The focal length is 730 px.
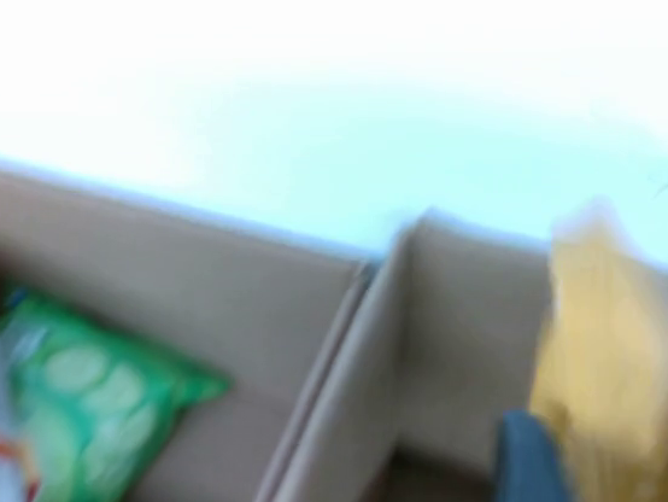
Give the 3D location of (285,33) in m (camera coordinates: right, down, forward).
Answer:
(-0.020, -0.089, 0.302)

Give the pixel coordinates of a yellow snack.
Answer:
(614,359)

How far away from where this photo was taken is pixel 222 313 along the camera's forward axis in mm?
400

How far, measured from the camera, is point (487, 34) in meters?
0.274

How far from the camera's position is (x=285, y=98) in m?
0.319

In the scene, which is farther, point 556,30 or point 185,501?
point 185,501

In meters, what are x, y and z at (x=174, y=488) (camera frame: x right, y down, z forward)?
(-0.087, 0.130, 0.402)

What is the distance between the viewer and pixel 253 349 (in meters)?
0.408

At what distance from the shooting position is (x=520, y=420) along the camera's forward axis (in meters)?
0.108

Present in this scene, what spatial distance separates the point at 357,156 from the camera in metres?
0.325

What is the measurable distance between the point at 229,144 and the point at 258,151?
15 millimetres

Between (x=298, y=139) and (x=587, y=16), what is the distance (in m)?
0.131

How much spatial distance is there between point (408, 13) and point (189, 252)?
0.559ft

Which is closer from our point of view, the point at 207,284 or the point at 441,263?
the point at 441,263

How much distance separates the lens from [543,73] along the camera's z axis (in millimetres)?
276

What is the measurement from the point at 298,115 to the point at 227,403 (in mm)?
195

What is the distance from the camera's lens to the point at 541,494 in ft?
0.289

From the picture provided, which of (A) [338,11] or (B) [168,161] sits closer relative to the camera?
(A) [338,11]
